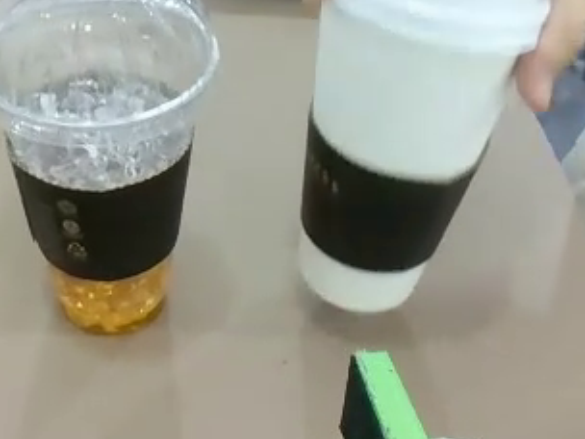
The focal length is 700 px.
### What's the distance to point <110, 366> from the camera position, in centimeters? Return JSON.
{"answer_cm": 31.6}

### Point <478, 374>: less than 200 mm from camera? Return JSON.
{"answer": false}

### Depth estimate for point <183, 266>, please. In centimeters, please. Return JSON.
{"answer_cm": 36.4}

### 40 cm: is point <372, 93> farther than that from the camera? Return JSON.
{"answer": false}

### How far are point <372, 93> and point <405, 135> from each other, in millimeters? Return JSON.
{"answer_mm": 20}

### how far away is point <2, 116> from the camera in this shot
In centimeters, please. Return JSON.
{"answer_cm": 21.4}

